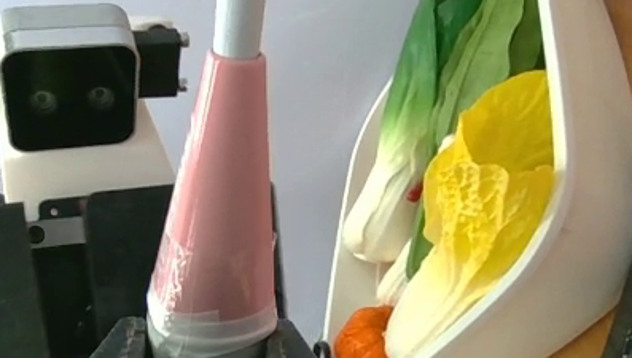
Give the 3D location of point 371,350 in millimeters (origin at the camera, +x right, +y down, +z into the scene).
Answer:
(39, 124, 492)

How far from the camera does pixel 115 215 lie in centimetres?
21.3

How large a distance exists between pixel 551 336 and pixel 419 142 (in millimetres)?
223

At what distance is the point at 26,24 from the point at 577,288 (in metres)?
0.299

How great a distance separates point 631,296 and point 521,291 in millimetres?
51

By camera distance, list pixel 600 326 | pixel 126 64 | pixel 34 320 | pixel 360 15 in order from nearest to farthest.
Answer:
pixel 34 320 → pixel 126 64 → pixel 600 326 → pixel 360 15

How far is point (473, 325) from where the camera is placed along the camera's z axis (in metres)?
0.377

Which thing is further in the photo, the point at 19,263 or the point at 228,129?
the point at 19,263

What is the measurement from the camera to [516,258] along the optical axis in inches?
14.55

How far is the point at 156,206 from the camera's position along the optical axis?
21.9 centimetres

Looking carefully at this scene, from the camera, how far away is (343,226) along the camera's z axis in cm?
65.4

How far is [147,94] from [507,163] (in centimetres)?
21.5

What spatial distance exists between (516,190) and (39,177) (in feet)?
0.742

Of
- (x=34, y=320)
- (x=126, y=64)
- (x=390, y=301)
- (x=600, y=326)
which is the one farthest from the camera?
(x=390, y=301)

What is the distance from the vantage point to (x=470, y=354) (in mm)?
405

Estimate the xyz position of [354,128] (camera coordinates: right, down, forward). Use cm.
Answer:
(3.6, -5.1, 72.9)

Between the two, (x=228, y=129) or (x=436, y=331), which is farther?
(x=436, y=331)

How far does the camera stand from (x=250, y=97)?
4.50 inches

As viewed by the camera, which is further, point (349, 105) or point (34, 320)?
point (349, 105)

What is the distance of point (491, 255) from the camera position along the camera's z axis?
370mm

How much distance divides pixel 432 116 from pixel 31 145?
0.399 meters

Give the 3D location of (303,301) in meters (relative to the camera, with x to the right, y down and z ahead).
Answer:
(-0.016, 0.142, 0.791)

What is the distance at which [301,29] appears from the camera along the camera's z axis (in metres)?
0.691
